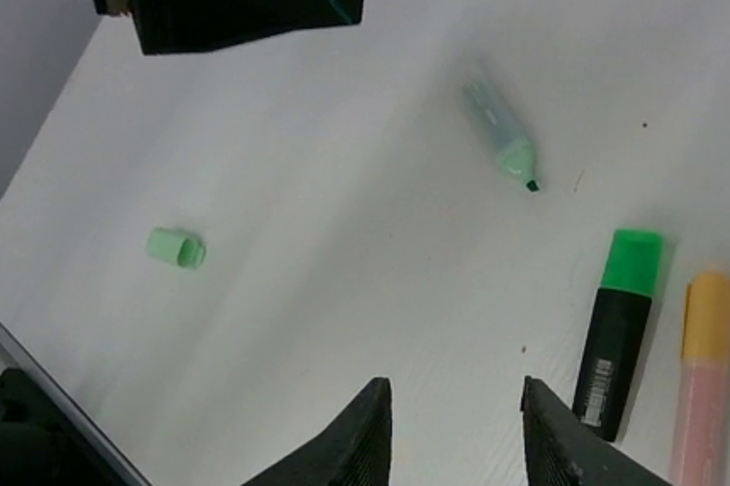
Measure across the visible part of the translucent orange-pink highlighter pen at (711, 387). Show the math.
Actual size ≈ 2.1 cm
Edges: (681, 385), (728, 389)
Size in the image = √((728 − 681)² + (389 − 385)²) = 47 px
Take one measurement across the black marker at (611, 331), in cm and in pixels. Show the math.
Actual size ≈ 2.6 cm
Edges: (590, 326), (643, 339)
Size in the image = √((643 − 590)² + (339 − 326)²) = 55 px
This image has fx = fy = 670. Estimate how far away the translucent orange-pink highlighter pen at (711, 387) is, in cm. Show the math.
Depth = focal length × actual size / size in the image = 670 × 2.1 / 47 = 29.9 cm
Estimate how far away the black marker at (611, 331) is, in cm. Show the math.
Depth = focal length × actual size / size in the image = 670 × 2.6 / 55 = 31.7 cm
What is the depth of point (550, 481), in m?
0.100
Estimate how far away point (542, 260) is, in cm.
36.3
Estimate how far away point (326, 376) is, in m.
0.407
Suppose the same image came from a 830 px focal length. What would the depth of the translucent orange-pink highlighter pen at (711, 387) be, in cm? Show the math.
Depth = focal length × actual size / size in the image = 830 × 2.1 / 47 = 37.1 cm
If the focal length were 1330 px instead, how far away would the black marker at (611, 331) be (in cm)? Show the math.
Depth = focal length × actual size / size in the image = 1330 × 2.6 / 55 = 62.9 cm
